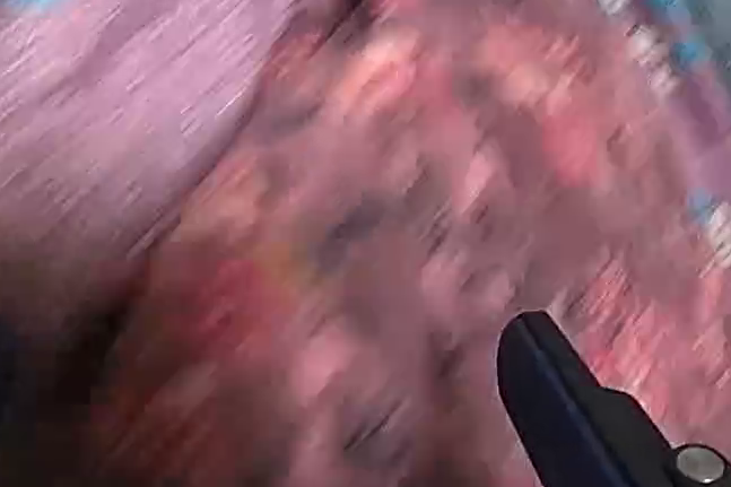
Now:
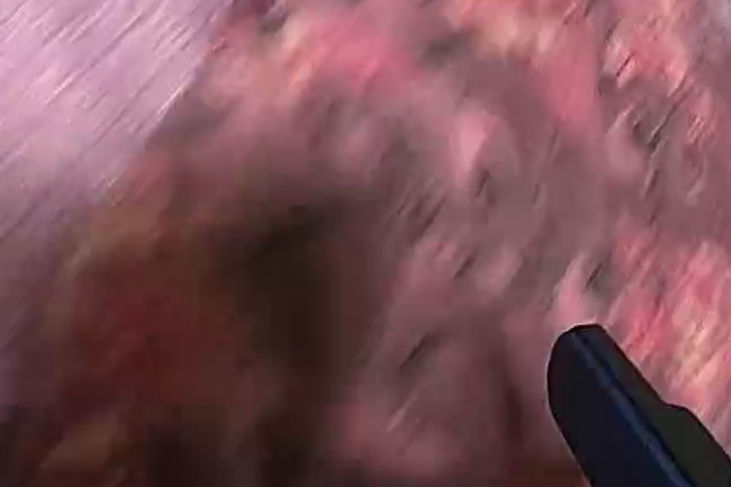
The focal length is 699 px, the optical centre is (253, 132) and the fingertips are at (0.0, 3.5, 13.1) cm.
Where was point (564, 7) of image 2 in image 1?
[566, 73]
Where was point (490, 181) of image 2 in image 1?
[489, 214]
